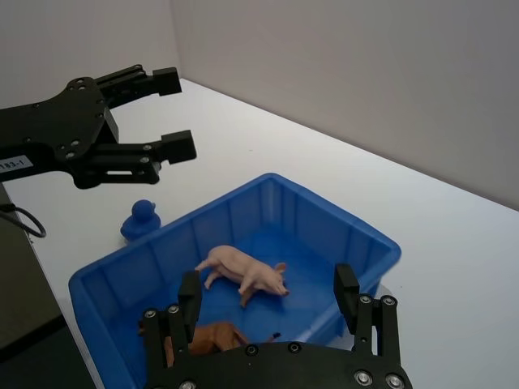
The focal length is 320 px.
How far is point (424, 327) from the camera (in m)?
0.299
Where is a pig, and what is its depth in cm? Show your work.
Location: (255, 275)
Endpoints: (199, 265), (288, 292)
Span in the image = sqrt((288 - 199)^2 + (292 - 265)^2) = 93 px
Physical span: about 9.5 cm
Depth = focal length * physical span / span in the image = 320 * 9.5 / 93 = 32.7 cm
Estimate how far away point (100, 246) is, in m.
0.400
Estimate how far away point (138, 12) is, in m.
0.766
